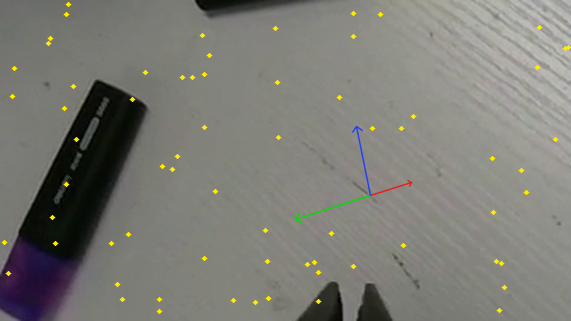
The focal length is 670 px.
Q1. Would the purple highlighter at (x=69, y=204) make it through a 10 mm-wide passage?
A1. no

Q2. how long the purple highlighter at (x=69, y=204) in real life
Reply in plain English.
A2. Tip to tip, the purple highlighter at (x=69, y=204) measures about 105 mm.

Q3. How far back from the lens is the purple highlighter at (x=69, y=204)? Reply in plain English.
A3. Seen from the camera, the purple highlighter at (x=69, y=204) lies at a depth of 272 mm.

